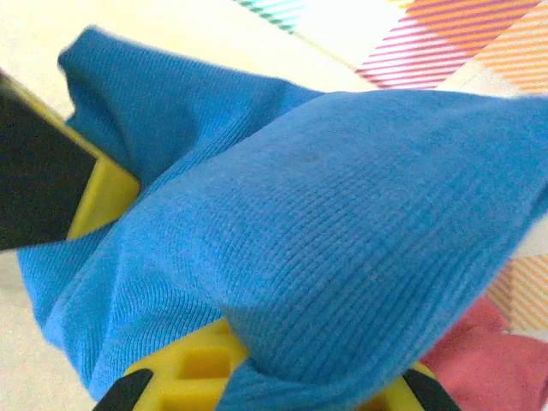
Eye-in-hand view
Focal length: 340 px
Prompt: Depth to the spot at pixel (119, 262), please. (Unit: cm)
Response: 11.7 cm

Prompt: Tell which is farther away: the spot at pixel (284, 62) or the spot at pixel (143, 217).
Response: the spot at pixel (284, 62)

Prompt: Please tell me the depth of the spot at pixel (349, 393) as seen from the camera. (Unit: cm)
Response: 5.7 cm

Prompt: Range to the spot at pixel (304, 196)? (Unit: cm)
Response: 7.5 cm

Prompt: What's the z-distance of the spot at pixel (104, 175) from the camera? (Unit: cm)
Response: 13.0 cm

Prompt: What's the range from the camera to the spot at pixel (96, 134)? (Unit: cm)
Response: 14.2 cm

Prompt: How far are the spot at pixel (349, 393) and the spot at pixel (96, 134) from each other? (Unit: cm)
Response: 13.7 cm

